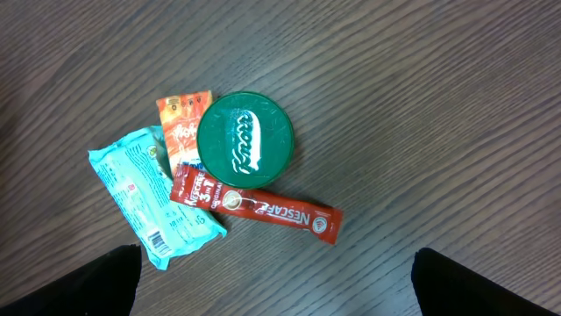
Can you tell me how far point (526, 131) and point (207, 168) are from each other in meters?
0.288

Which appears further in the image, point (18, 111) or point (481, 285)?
point (18, 111)

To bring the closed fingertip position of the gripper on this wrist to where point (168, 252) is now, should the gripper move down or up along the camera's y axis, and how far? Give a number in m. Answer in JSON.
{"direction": "down", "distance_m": 0.055}

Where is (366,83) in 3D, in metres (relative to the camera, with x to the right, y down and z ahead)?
(0.083, -0.068, 0.265)

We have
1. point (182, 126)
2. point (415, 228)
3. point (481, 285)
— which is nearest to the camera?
point (481, 285)

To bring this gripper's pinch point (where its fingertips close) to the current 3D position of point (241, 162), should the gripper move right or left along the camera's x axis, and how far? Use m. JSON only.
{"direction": "left", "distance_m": 0.024}

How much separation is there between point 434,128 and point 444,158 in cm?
3.0

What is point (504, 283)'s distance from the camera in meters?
0.270

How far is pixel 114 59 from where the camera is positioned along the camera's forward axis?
0.904ft

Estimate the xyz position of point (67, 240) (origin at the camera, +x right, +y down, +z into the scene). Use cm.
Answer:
(-21.7, 8.6, 29.0)

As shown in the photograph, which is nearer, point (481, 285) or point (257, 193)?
point (481, 285)

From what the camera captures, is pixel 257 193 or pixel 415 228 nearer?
pixel 257 193

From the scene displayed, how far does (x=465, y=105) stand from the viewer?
262mm

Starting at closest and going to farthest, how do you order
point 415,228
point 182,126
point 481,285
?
point 481,285 → point 182,126 → point 415,228

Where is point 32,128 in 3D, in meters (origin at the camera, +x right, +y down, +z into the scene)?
(-0.248, -0.028, 0.284)

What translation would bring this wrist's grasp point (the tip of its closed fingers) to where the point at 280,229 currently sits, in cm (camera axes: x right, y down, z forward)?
(0.3, 3.6, 18.3)

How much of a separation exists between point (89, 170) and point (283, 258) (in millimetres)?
213

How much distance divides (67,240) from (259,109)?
0.258 metres

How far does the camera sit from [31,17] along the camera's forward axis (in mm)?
277

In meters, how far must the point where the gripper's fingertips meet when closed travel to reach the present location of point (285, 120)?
0.108

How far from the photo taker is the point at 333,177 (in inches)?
10.72

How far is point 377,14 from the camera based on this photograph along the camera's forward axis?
0.261 metres

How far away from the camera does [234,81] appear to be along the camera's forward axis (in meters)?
0.271

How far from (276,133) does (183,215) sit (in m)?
0.130

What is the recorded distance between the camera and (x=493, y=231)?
26.7 centimetres

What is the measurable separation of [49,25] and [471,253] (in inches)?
18.33

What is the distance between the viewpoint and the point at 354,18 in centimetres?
26.2
